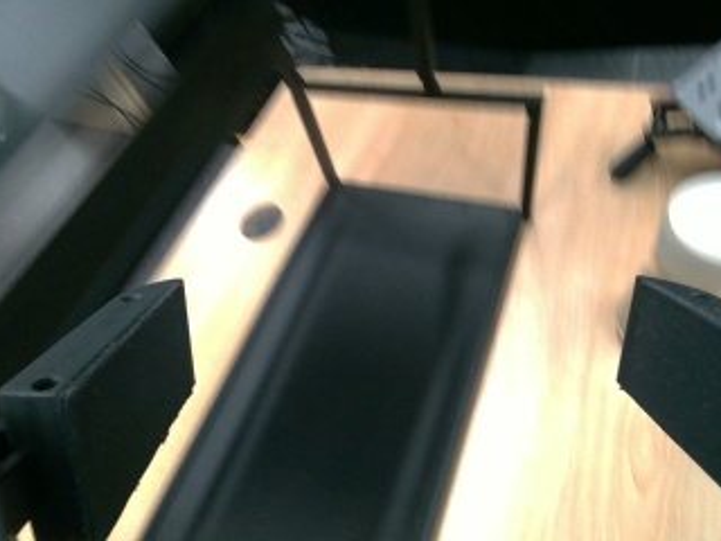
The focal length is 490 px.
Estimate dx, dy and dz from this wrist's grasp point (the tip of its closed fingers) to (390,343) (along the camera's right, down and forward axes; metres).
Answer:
(0.019, 0.056, 0.314)

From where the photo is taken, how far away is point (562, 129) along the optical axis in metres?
0.526

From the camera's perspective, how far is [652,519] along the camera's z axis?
12.78 inches

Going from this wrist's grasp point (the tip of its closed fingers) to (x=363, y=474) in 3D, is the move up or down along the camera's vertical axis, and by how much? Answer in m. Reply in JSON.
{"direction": "down", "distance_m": 0.149}

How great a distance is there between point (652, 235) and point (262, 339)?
362 mm

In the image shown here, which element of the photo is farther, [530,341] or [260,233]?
[260,233]

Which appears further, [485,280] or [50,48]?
[50,48]

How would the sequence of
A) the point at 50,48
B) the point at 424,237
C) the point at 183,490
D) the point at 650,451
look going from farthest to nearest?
the point at 50,48
the point at 424,237
the point at 183,490
the point at 650,451

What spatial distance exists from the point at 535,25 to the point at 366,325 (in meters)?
0.595

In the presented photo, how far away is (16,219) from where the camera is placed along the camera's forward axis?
1.367 metres

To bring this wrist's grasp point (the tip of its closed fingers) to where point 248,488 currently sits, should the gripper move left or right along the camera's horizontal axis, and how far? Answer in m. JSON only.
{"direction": "left", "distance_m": 0.096}

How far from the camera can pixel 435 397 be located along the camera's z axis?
15.54 inches

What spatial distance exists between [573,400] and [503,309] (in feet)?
0.300

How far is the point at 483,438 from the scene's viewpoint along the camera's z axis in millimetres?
375

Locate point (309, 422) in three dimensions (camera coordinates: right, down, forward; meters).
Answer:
(-0.042, 0.126, 0.404)

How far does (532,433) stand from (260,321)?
0.256 m

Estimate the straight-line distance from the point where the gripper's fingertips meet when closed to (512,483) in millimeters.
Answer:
299

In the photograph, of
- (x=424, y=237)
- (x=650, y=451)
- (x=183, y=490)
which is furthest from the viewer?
(x=424, y=237)

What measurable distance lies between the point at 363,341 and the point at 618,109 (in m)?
0.371

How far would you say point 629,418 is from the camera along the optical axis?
360 mm

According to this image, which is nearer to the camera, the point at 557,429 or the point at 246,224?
the point at 557,429

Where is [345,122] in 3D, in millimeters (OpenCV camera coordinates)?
(-18, -181, 598)

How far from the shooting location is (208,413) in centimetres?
42.3

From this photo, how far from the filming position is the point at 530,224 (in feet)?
1.540

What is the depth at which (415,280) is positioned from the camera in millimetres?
456

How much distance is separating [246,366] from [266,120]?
330mm

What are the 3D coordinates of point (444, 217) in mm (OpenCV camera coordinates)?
(84, -52, 487)
